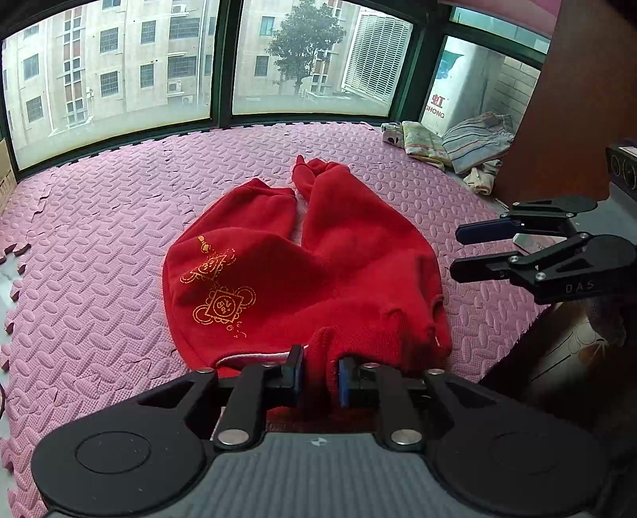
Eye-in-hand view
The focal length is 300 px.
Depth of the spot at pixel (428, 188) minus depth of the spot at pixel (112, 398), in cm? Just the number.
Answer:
37.7
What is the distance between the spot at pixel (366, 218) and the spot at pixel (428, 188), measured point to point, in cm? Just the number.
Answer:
28.9
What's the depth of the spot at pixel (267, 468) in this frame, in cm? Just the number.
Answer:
5.1
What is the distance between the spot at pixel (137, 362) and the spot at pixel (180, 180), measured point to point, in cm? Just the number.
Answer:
34.3
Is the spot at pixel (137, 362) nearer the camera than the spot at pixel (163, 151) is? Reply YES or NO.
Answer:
YES
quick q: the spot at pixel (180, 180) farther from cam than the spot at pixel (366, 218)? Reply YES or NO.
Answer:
YES
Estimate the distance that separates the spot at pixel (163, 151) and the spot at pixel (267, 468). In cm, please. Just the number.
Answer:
65.3
